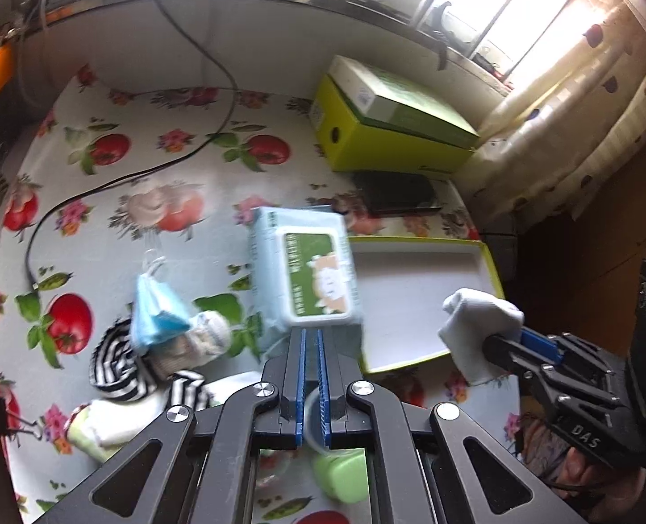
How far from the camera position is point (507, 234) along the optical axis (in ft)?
2.46

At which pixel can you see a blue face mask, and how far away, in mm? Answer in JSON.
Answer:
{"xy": [153, 314], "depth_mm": 189}

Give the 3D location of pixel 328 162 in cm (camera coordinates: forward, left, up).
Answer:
(40.7, -0.9, 15.4)

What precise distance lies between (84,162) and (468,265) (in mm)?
624

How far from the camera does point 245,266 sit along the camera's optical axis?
0.29m

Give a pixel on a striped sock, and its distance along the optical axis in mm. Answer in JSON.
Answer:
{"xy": [122, 367], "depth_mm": 174}

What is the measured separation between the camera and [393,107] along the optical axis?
30.8 centimetres

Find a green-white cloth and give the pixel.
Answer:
(95, 425)

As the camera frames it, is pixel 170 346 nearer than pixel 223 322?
Yes

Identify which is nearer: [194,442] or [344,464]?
[194,442]

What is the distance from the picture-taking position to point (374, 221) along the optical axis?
0.39 meters

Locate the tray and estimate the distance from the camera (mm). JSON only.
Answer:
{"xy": [417, 242], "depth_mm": 361}

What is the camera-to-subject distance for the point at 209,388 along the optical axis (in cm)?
19.7

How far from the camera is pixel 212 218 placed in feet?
0.99

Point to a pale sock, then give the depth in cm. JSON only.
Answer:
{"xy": [206, 336], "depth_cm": 21.3}

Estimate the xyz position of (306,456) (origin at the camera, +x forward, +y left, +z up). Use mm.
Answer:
(228, 15, -198)

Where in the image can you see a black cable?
[131,176]

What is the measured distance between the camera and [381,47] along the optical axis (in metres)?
0.36

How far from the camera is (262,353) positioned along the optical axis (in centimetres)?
24.6

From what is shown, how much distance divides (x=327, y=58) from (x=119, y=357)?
51.4 centimetres

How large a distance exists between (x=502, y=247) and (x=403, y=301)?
2.039 feet

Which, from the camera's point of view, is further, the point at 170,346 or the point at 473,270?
the point at 473,270

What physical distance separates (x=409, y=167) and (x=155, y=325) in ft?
1.44
